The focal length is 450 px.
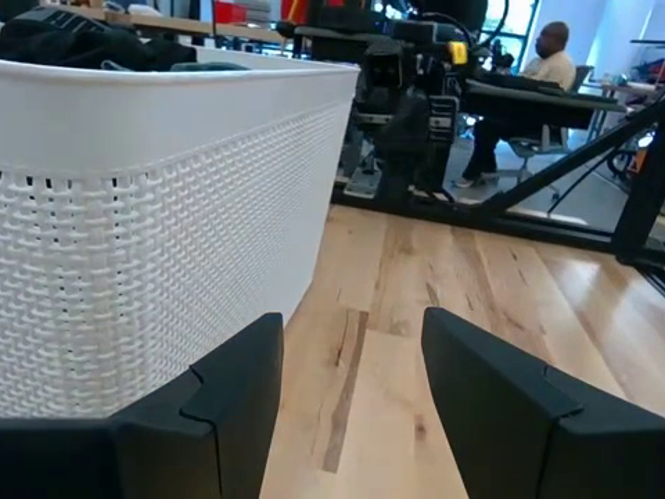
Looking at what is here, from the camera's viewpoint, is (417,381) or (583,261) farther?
(583,261)

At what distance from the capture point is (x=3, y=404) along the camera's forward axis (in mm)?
152

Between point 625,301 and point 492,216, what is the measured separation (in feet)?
0.76

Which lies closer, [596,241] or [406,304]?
[406,304]

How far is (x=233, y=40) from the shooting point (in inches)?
87.00

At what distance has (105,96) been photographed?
107 millimetres

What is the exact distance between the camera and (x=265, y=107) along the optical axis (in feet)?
0.63

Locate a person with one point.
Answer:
(545, 63)

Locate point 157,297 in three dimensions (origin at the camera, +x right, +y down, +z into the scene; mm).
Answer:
(-59, 16, 149)

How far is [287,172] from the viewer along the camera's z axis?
0.25 meters

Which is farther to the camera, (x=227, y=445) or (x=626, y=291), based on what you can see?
(x=626, y=291)

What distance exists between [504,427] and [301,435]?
0.25 m

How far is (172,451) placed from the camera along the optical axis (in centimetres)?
4.2

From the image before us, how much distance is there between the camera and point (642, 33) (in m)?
3.90

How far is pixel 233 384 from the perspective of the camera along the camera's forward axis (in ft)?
0.22

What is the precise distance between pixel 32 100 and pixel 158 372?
0.337 ft

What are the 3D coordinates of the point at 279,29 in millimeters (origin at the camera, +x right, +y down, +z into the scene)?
(-140, -573, 1167)

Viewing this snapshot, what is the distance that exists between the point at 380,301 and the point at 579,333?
8.13 inches
